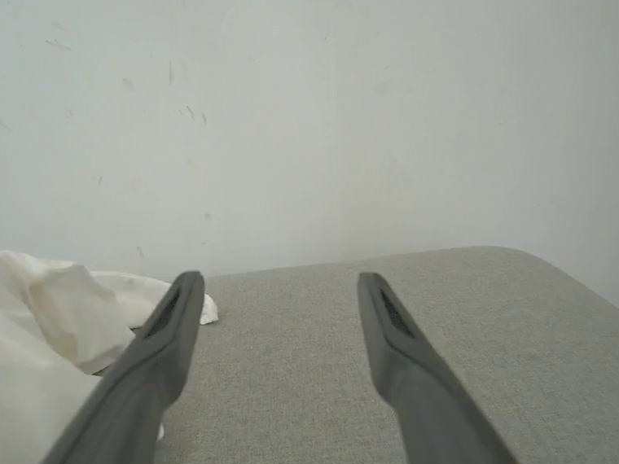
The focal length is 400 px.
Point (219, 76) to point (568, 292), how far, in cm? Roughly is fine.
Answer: 50 cm
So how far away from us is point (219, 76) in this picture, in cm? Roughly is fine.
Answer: 55 cm
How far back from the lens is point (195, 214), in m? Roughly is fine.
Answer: 0.63 m
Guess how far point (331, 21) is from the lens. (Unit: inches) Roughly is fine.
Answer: 21 in
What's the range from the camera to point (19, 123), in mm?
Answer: 552 mm
